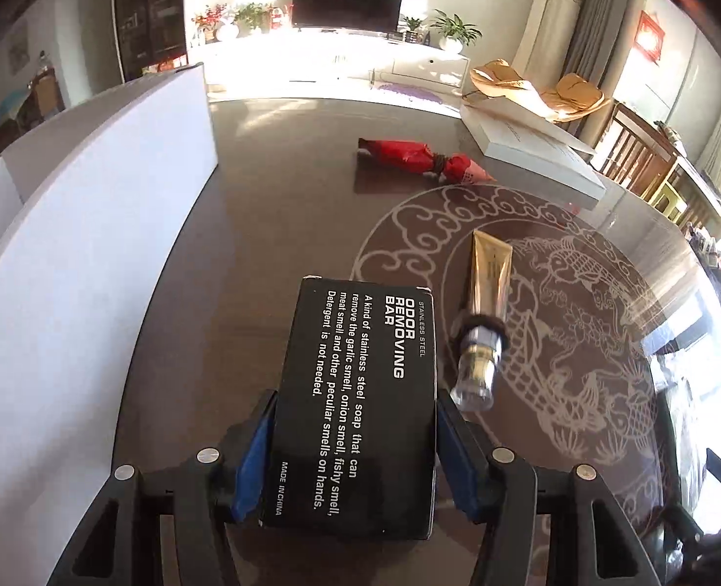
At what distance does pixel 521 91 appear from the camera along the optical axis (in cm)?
127.8

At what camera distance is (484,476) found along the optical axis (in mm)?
65

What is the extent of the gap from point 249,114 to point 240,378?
0.360 m

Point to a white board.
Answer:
(90,254)

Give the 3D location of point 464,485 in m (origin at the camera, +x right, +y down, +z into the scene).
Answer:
(0.030, 0.053, 0.068)

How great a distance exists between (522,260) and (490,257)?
0.047 metres

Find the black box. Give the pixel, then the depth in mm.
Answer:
(360,406), 105 mm

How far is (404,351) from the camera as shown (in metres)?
0.119

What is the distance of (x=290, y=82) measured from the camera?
198.1cm

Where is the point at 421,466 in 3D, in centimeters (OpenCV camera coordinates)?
(2.3, 6.2, 9.4)

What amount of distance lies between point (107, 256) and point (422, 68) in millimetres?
2756

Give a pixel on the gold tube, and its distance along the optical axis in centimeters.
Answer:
(485, 303), 17.3 centimeters

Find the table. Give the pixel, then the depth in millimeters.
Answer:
[272, 185], 241 millimeters

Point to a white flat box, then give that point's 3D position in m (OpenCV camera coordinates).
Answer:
[532,156], at (0.221, -0.181, 0.317)

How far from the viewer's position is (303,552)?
0.322 feet

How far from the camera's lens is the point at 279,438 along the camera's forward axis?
0.310 ft

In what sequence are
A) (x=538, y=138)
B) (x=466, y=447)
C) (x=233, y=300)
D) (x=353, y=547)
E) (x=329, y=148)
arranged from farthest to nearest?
(x=538, y=138), (x=329, y=148), (x=233, y=300), (x=353, y=547), (x=466, y=447)

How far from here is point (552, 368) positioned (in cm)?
17.0

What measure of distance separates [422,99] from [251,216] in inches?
87.58

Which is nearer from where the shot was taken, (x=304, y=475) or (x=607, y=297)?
(x=304, y=475)

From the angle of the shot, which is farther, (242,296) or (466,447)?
(242,296)

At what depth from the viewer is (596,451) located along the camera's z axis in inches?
5.35
